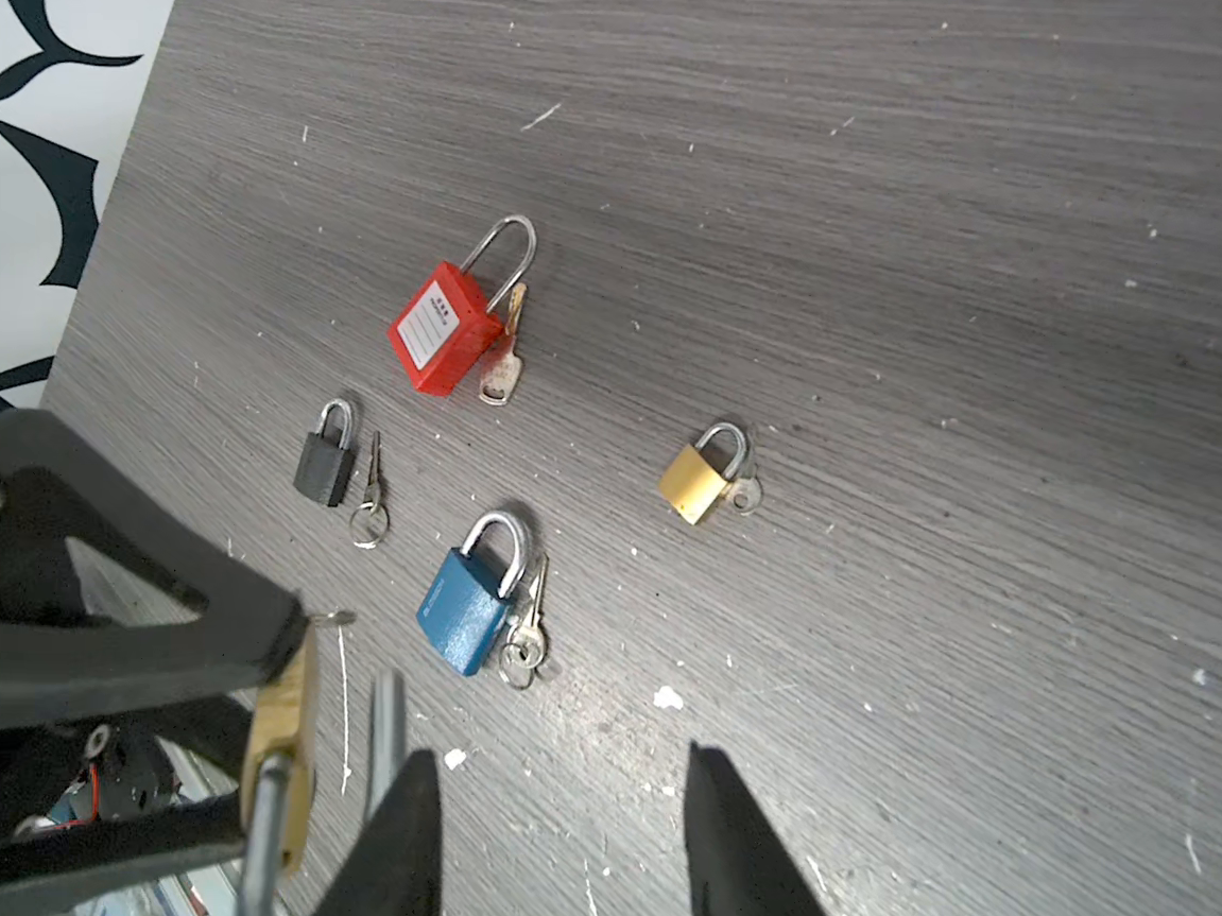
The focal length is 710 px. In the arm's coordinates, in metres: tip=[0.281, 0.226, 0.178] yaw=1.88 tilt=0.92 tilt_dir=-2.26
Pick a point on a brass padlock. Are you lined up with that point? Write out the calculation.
Brass padlock: at (693, 483)
Where the gripper would land if lowered vertically: (861, 669)
Offset right in the picture ~ -0.048 m
Offset up in the picture ~ 0.057 m
Picture right, in the arm's axes = (cos(yaw), sin(yaw)) = (cos(1.88), sin(1.88)) = (-0.304, 0.953)
Picture up, in the arm's axes = (-sin(yaw), cos(yaw)) = (-0.953, -0.304)
Move = offset right * picture right + offset up * picture up = -0.048 * (-0.304, 0.953) + 0.057 * (-0.953, -0.304) = (-0.040, -0.063) m
New position = tip + move = (0.281, 0.226) + (-0.040, -0.063) = (0.241, 0.163) m
Distance to move = sqrt((-0.040)**2 + (-0.063)**2) = 0.075 m
Lined up (within 0.02 m)? 0.075 >= 0.02, so no
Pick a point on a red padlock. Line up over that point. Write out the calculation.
Red padlock: at (446, 328)
Where the gripper would land if lowered vertically: (861, 669)
Offset right in the picture ~ -0.157 m
Offset up in the picture ~ 0.129 m
Picture right, in the arm's axes = (cos(yaw), sin(yaw)) = (cos(1.88), sin(1.88)) = (-0.304, 0.953)
Picture up, in the arm's axes = (-sin(yaw), cos(yaw)) = (-0.953, -0.304)
Move = offset right * picture right + offset up * picture up = -0.157 * (-0.304, 0.953) + 0.129 * (-0.953, -0.304) = (-0.075, -0.189) m
New position = tip + move = (0.281, 0.226) + (-0.075, -0.189) = (0.206, 0.037) m
Distance to move = sqrt((-0.075)**2 + (-0.189)**2) = 0.203 m
Lined up before moving (within 0.02 m)? 0.203 >= 0.02, so no
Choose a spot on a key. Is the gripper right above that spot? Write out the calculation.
Key: at (496, 390)
Where the gripper would land if lowered vertically: (861, 669)
Offset right in the picture ~ -0.146 m
Offset up in the picture ~ 0.105 m
Picture right, in the arm's axes = (cos(yaw), sin(yaw)) = (cos(1.88), sin(1.88)) = (-0.304, 0.953)
Picture up, in the arm's axes = (-sin(yaw), cos(yaw)) = (-0.953, -0.304)
Move = offset right * picture right + offset up * picture up = -0.146 * (-0.304, 0.953) + 0.105 * (-0.953, -0.304) = (-0.056, -0.171) m
New position = tip + move = (0.281, 0.226) + (-0.056, -0.171) = (0.225, 0.055) m
Distance to move = sqrt((-0.056)**2 + (-0.171)**2) = 0.180 m
Lined up (within 0.02 m)? 0.180 >= 0.02, so no
